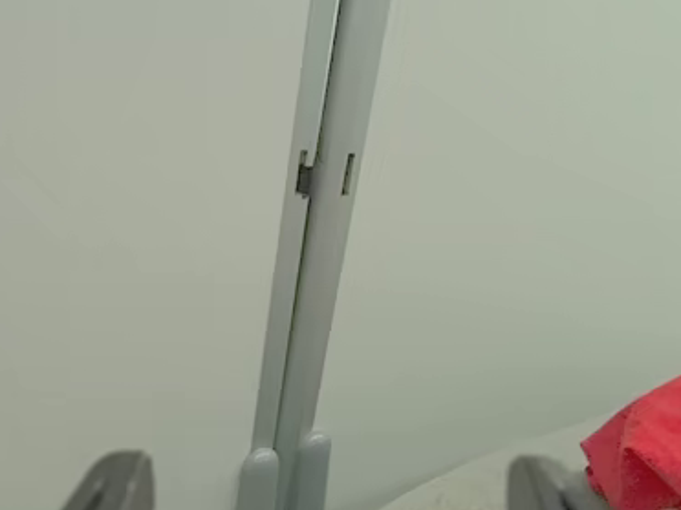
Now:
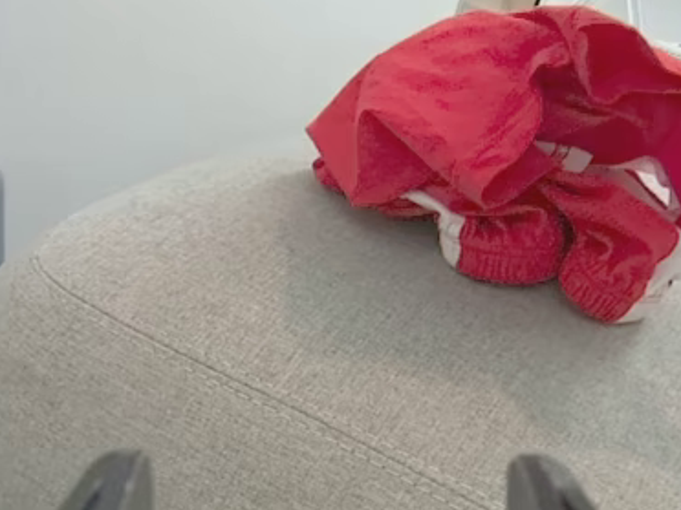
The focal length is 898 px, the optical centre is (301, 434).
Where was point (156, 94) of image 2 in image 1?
[455, 368]
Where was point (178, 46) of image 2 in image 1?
[476, 330]
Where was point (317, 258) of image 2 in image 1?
out of view
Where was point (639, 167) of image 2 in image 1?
out of view
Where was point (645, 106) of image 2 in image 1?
out of view
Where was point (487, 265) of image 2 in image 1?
out of view
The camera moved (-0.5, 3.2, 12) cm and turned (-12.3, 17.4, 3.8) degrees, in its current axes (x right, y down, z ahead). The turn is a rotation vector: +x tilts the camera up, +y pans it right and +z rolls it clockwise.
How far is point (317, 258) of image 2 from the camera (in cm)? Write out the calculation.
Match in image 1: out of view, so can't triangulate
Depth by eye ≈ 39.1 cm
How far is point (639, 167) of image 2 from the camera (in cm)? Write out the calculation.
Match in image 1: out of view, so can't triangulate
Depth by eye ≈ 36.8 cm
